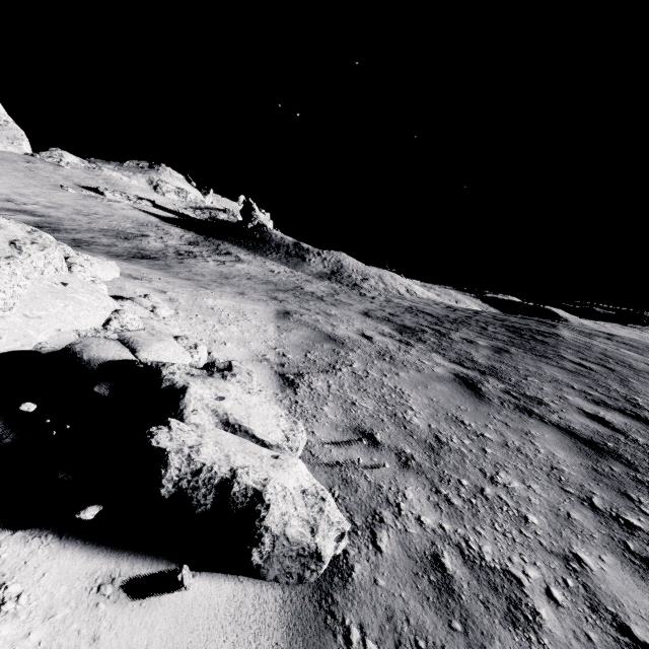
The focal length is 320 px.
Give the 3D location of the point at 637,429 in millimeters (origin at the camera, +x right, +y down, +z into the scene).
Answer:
(4696, 1575, 4871)

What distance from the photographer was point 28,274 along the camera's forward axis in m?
2.37

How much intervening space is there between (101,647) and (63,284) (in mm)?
2450

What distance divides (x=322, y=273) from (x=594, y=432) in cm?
2254

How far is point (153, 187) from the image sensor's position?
1786 inches

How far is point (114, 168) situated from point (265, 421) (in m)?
55.6

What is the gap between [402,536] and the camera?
7.34 ft

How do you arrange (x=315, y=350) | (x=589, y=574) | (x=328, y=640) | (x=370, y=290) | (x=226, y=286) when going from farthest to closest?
(x=370, y=290) > (x=226, y=286) > (x=315, y=350) > (x=589, y=574) > (x=328, y=640)

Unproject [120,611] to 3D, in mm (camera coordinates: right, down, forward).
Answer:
(-865, 1216, 1373)

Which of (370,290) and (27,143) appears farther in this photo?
(27,143)

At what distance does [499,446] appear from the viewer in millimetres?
3645

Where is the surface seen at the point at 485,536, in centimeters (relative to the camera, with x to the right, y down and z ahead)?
(118, 156, 238)

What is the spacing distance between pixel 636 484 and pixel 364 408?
295 centimetres

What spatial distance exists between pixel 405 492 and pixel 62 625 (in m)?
2.20

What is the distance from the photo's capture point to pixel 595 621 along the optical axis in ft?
6.34

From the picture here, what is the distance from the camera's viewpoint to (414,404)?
4.26m

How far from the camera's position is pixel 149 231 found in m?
26.0

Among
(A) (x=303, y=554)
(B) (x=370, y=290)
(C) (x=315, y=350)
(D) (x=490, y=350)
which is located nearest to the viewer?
(A) (x=303, y=554)

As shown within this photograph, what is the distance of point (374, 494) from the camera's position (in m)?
2.57

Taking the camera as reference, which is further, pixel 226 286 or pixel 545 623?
pixel 226 286

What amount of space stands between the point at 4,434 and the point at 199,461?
1191 millimetres

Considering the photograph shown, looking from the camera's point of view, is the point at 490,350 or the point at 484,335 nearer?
the point at 490,350

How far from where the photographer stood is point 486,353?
26.2 ft
